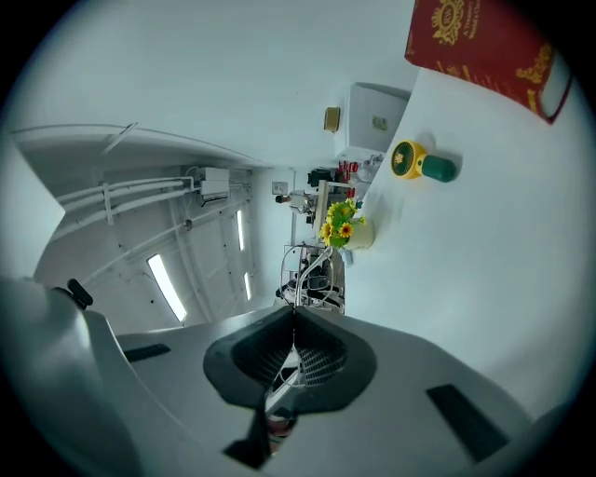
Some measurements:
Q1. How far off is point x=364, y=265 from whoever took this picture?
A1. Looks like 47.2 cm.

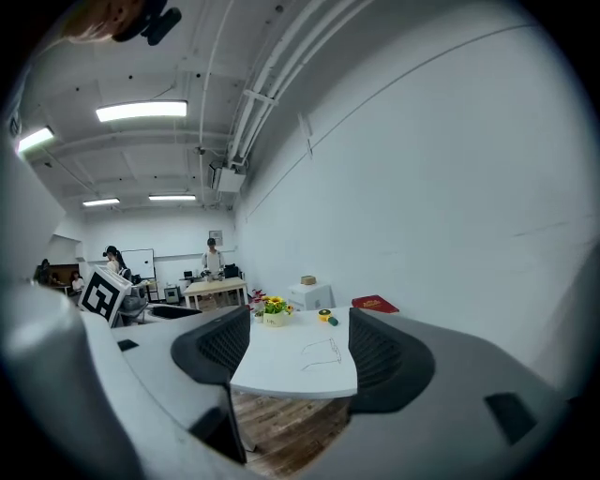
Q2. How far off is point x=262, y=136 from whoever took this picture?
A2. Looks like 245.8 cm.

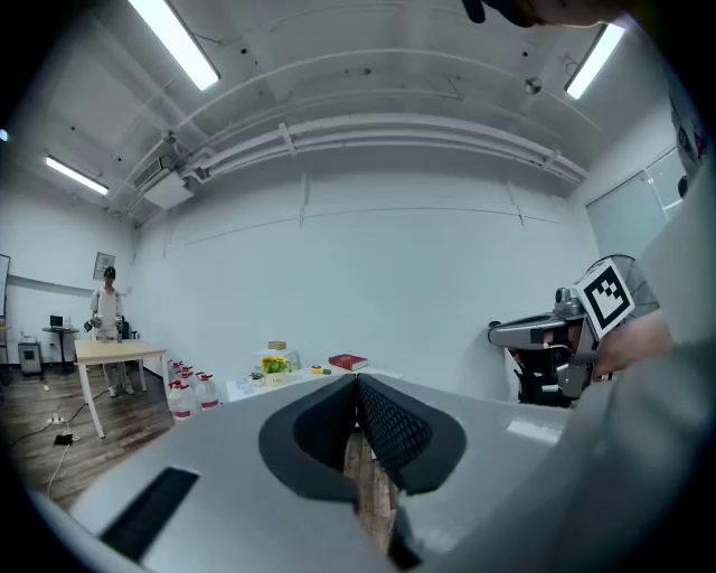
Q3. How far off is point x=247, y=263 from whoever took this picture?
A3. Looks like 174.3 cm.

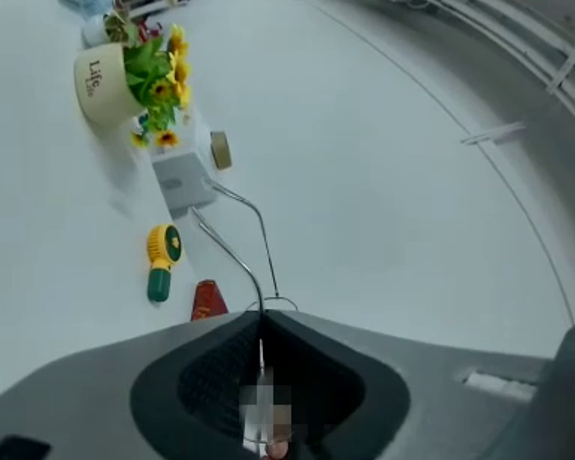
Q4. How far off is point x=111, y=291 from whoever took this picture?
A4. Looks like 25.1 cm.

